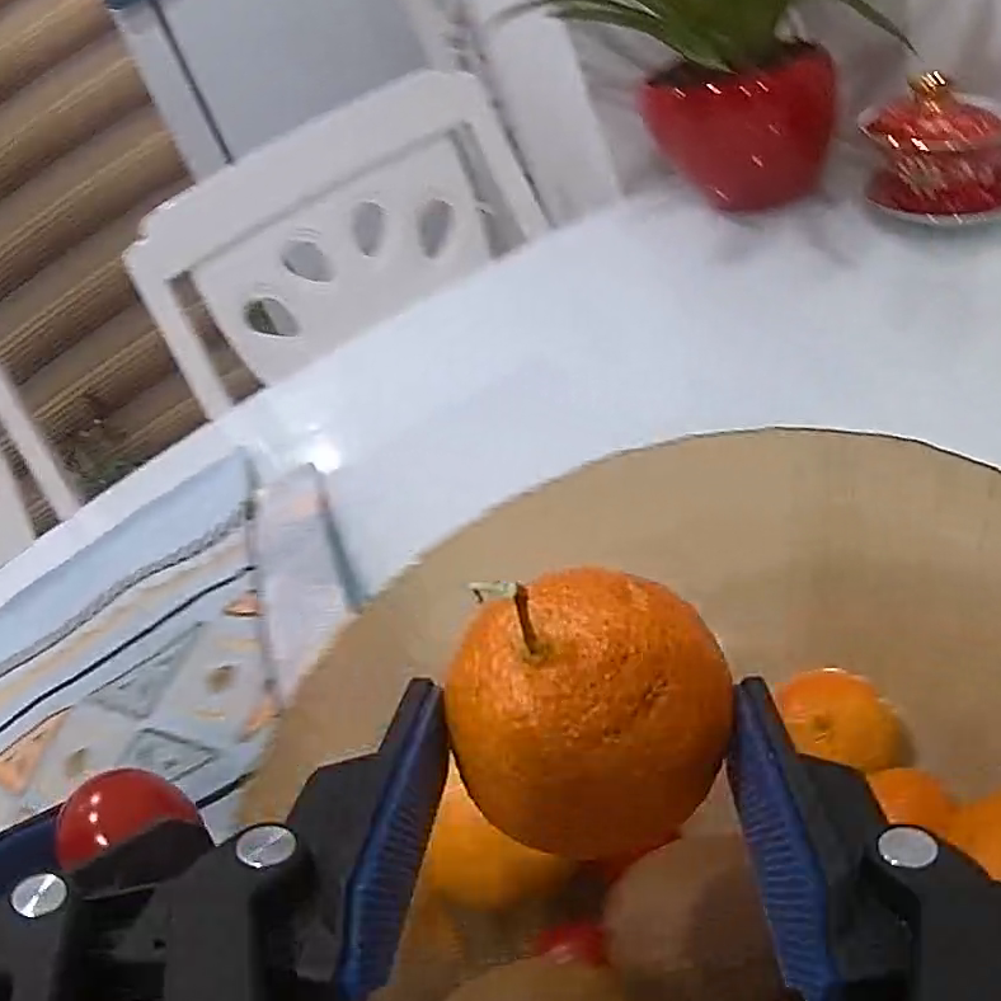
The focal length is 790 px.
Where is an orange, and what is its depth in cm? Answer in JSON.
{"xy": [592, 684], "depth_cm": 10.5}
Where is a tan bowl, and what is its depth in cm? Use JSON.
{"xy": [902, 563], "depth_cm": 24.1}
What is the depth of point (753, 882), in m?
0.179
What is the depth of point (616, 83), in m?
0.616
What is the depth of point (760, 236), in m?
0.539
